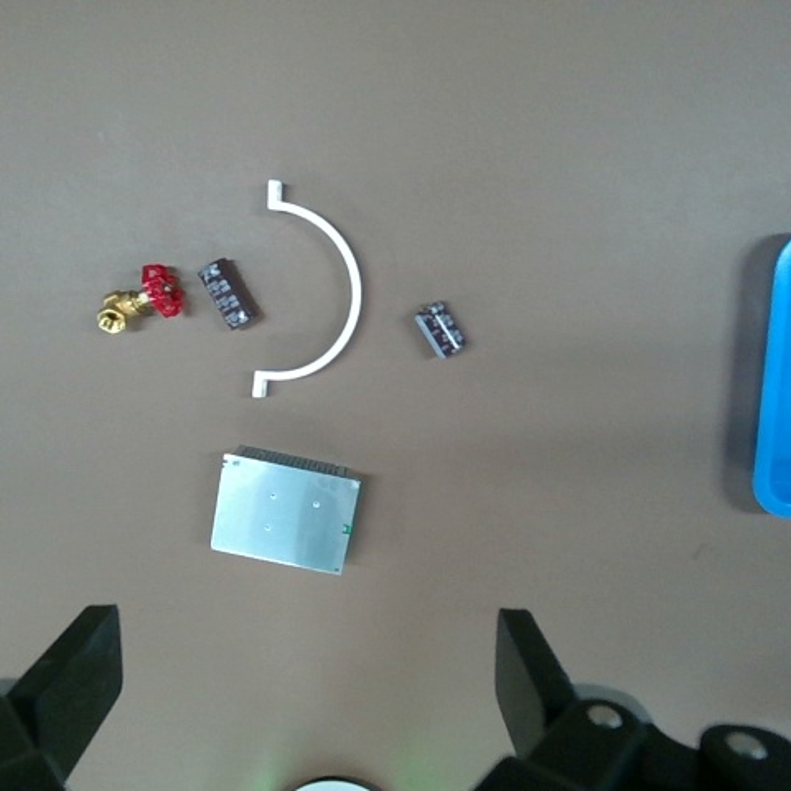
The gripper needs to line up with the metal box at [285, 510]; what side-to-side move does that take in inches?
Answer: Left by 1.9 inches
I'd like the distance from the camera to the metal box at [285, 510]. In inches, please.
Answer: 23.9 inches
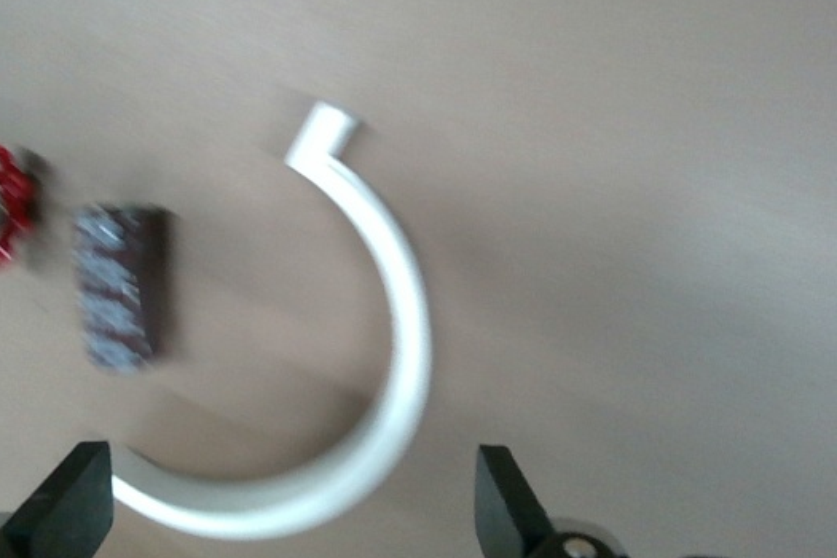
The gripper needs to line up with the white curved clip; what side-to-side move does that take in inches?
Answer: Left by 0.3 inches
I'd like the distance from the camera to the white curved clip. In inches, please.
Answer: 9.8 inches
